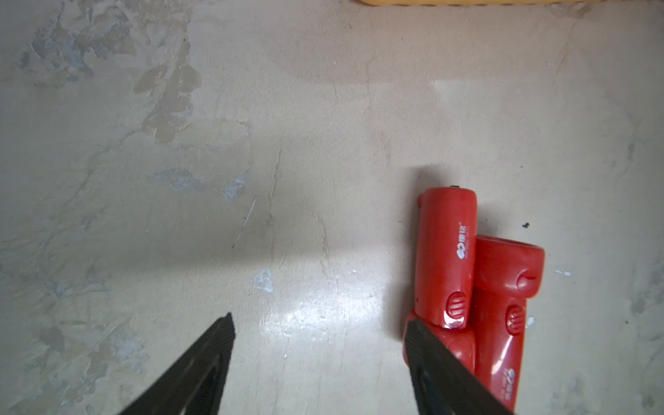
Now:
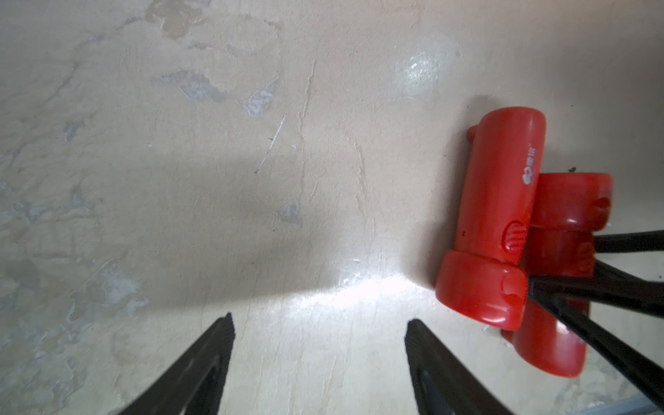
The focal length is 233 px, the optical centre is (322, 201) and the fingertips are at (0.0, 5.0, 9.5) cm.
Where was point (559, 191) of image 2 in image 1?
[495, 261]
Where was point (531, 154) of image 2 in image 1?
[462, 231]
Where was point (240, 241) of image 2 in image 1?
[221, 305]
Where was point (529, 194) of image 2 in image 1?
[465, 267]
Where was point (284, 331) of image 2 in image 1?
[260, 381]
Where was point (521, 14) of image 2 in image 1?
[466, 90]
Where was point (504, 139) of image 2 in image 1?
[441, 217]
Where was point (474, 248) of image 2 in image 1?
[425, 314]
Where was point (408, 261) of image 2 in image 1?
[370, 317]
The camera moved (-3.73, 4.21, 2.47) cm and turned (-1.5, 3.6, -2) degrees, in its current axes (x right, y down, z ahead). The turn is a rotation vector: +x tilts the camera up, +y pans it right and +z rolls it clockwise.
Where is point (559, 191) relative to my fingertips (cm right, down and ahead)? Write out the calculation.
Same point in image 1: (495, 261)
Lens distortion: small
Corrected for the turn = (495, 261) rotated by (1.5, -3.6, 2) degrees = (470, 258)
Disparity in x = 470 − 559 = -89 px
Pixels from centre = 470 − 322 = 148 px
Depth = (focal length × move right − pixels from centre × move ahead) / disparity = (233 × (-3.73) − 148 × 2.47) / (-89) = (-869.09 − 365.56) / (-89) = -1234.65 / (-89) = 13.9 cm
Right of the camera ≈ 14.3 cm
Down from the camera ≈ -0.6 cm
From the fingertips = (right, down, depth) − fingertips = (14.3, -0.6, 13.9) − (0.0, 5.0, 9.5) = (14.3, -5.6, 4.4) cm
If I closed now, would that point be between the fingertips? no
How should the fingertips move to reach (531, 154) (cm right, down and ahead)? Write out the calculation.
Same point in image 1: (462, 231)
Lens distortion: small
Corrected for the turn = (462, 231) rotated by (1.5, -3.6, 2) degrees = (441, 228)
Disparity in x = 441 − 531 = -90 px
Pixels from centre = 441 − 322 = 119 px
Depth = (focal length × move right − pixels from centre × move ahead) / disparity = (233 × (-3.73) − 119 × 2.47) / (-90) = (-869.09 − 293.93) / (-90) = -1163.02 / (-90) = 12.9 cm
Right of the camera ≈ 11.7 cm
Down from the camera ≈ -2.5 cm
From the fingertips = (right, down, depth) − fingertips = (11.7, -2.5, 12.9) − (0.0, 5.0, 9.5) = (11.7, -7.5, 3.4) cm
If I closed now, would that point be between the fingertips? no
